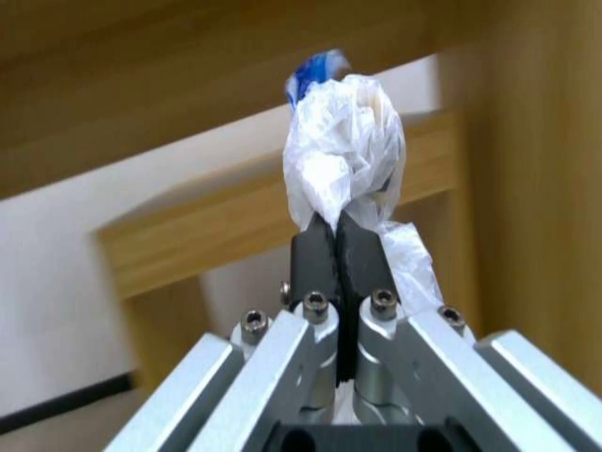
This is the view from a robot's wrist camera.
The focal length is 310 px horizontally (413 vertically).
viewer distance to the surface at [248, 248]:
464 mm.
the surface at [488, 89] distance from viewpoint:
478 mm.
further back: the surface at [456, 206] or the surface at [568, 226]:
The surface at [456, 206].
